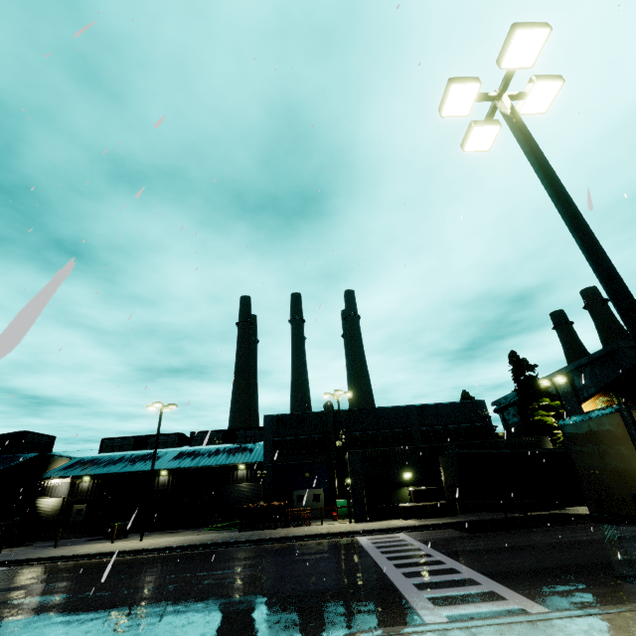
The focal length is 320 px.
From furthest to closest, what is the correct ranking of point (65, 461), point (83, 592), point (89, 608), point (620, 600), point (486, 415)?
point (65, 461) → point (486, 415) → point (83, 592) → point (89, 608) → point (620, 600)

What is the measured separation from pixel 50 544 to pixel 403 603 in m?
34.4

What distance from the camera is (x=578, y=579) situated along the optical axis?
9008 millimetres

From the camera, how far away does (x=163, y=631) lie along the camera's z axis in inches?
305

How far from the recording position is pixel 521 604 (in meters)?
7.64

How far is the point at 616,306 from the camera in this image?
450cm

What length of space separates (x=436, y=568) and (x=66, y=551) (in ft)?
79.6

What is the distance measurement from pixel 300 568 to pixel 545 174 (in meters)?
15.2

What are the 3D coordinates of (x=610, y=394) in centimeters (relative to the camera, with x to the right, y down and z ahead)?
(2304, 598, 2503)

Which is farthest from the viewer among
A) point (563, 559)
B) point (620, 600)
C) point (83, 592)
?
point (83, 592)

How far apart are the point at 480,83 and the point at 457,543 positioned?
59.8ft

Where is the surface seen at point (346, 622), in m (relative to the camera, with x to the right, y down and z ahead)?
(0.66, 7.12, 7.43)

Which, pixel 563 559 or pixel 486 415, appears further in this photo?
pixel 486 415

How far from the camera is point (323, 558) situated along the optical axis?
1417 cm

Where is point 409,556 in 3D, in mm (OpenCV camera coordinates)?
(3884, 10057, 13438)

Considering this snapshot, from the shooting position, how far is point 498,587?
8.89 metres

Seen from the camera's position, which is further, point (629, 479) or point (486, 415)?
point (486, 415)

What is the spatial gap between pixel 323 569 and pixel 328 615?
498 cm

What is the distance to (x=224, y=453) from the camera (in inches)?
1484

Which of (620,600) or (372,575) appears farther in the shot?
(372,575)

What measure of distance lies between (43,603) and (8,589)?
443cm

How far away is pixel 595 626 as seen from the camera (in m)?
5.73

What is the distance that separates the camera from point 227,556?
16.4 meters
